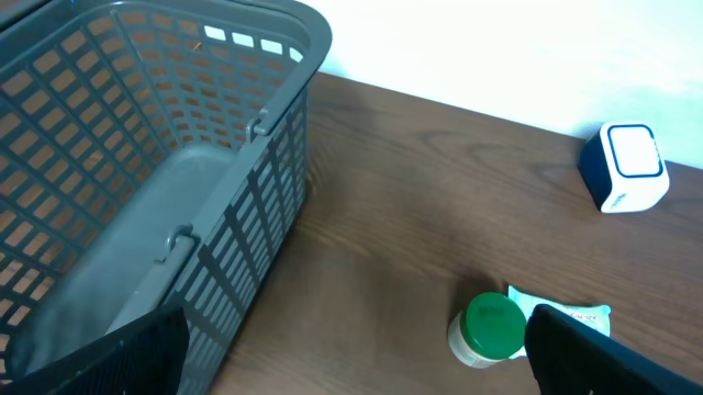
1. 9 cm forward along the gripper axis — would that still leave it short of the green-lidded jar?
Yes
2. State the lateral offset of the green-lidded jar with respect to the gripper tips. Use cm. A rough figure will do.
14 cm to the right
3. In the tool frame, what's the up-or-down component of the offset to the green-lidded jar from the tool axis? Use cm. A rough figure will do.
22 cm down
